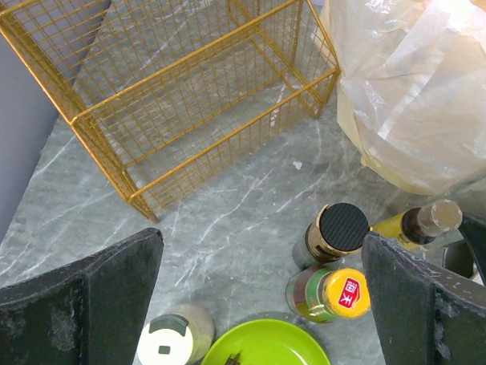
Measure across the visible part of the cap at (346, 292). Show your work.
Actual size ~ 3.2 cm
Edge pixels: (341, 268), (352, 318)
Size in pixels = sqrt((352 - 341)**2 + (318 - 268)**2) = 51 px
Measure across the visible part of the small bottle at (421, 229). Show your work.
Actual size ~ 3.5 cm
Edge pixels: (412, 209), (427, 243)
Size in pixels = sqrt((427 - 412)**2 + (243 - 209)**2) = 37 px
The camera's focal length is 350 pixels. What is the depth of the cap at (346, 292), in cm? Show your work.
Depth = focal length * actual size / size in pixels = 350 * 3.2 / 51 = 22.0 cm
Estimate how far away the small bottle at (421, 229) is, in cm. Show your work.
Depth = focal length * actual size / size in pixels = 350 * 3.5 / 37 = 33.1 cm
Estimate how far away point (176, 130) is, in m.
0.461
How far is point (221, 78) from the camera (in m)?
0.488
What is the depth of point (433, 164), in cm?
32.7
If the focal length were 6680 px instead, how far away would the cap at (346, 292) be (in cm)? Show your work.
Depth = focal length * actual size / size in pixels = 6680 * 3.2 / 51 = 419.1 cm
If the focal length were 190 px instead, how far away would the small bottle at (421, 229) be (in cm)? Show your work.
Depth = focal length * actual size / size in pixels = 190 * 3.5 / 37 = 18.0 cm
